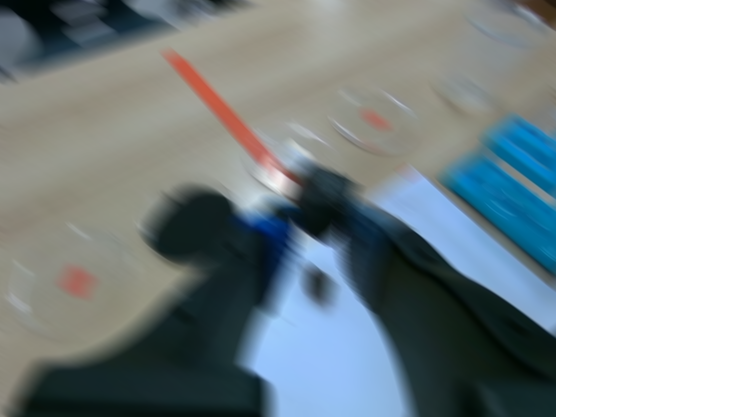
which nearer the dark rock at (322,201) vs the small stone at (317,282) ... the dark rock
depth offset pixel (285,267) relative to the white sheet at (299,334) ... -4.9 inches
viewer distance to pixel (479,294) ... 3.2 inches
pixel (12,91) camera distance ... 15.1 inches
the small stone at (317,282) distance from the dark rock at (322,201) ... 5.8 inches
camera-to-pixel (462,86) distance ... 15.7 inches
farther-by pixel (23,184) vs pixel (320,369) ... 2.8 inches
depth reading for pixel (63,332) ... 9.9 inches
